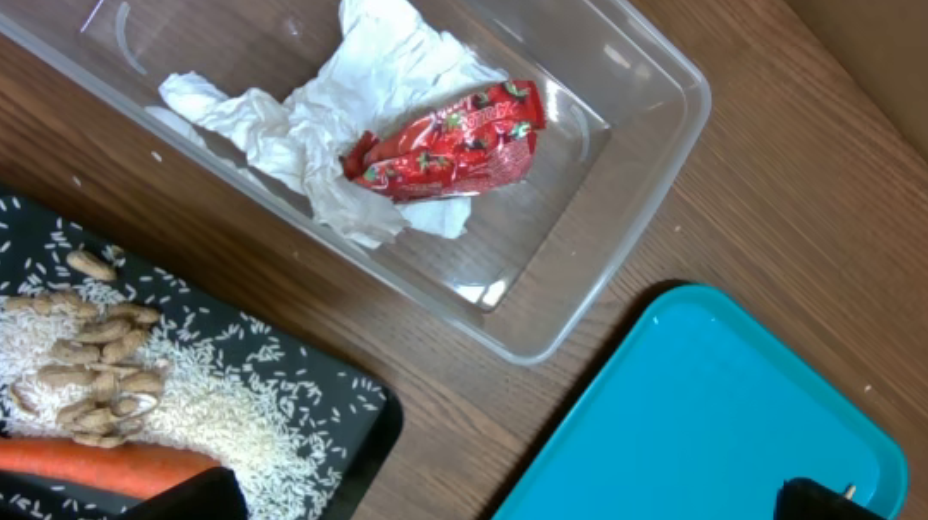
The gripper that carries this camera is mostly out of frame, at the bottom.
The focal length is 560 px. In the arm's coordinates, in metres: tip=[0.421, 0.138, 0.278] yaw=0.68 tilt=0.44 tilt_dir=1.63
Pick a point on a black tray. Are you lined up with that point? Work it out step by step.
Black tray: pixel (2, 217)
Where the gripper would land: (396, 310)
Offset right in the picture ≈ -0.213 m
Offset up in the picture ≈ 0.056 m
Picture right, in the arm's axes = (cos(yaw), sin(yaw)) = (cos(0.68), sin(0.68)) = (0.778, 0.629)
Picture up, in the arm's axes = (-sin(yaw), cos(yaw)) = (-0.629, 0.778)
Move = offset right × picture right + offset up × picture up = -0.213 × (0.778, 0.629) + 0.056 × (-0.629, 0.778) = (-0.201, -0.090) m
New position = tip + move = (0.421, 0.138) + (-0.201, -0.090) = (0.220, 0.048) m
Length of the move = √((-0.201)² + (-0.090)²) = 0.220 m
Lined up (within 0.02 m)? 0.220 ≥ 0.02, so no
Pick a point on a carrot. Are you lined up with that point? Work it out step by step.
Carrot: pixel (136, 471)
Where the gripper would land: (396, 310)
Offset right in the picture ≈ -0.151 m
Offset up in the picture ≈ -0.089 m
Picture right, in the arm's axes = (cos(yaw), sin(yaw)) = (cos(0.68), sin(0.68)) = (0.778, 0.629)
Picture up, in the arm's axes = (-sin(yaw), cos(yaw)) = (-0.629, 0.778)
Move = offset right × picture right + offset up × picture up = -0.151 × (0.778, 0.629) + (-0.089) × (-0.629, 0.778) = (-0.061, -0.164) m
New position = tip + move = (0.421, 0.138) + (-0.061, -0.164) = (0.360, -0.026) m
Length of the move = √((-0.061)² + (-0.164)²) = 0.175 m
Lined up (within 0.02 m)? 0.175 ≥ 0.02, so no
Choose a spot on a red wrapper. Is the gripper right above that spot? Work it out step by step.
Red wrapper: pixel (461, 153)
Where the gripper would land: (396, 310)
Offset right in the picture ≈ 0.032 m
Offset up in the picture ≈ 0.094 m
Picture right, in the arm's axes = (cos(yaw), sin(yaw)) = (cos(0.68), sin(0.68)) = (0.778, 0.629)
Picture up, in the arm's axes = (-sin(yaw), cos(yaw)) = (-0.629, 0.778)
Move = offset right × picture right + offset up × picture up = 0.032 × (0.778, 0.629) + 0.094 × (-0.629, 0.778) = (-0.034, 0.093) m
New position = tip + move = (0.421, 0.138) + (-0.034, 0.093) = (0.387, 0.231) m
Length of the move = √((-0.034)² + 0.093²) = 0.099 m
Lined up (within 0.02 m)? 0.099 ≥ 0.02, so no
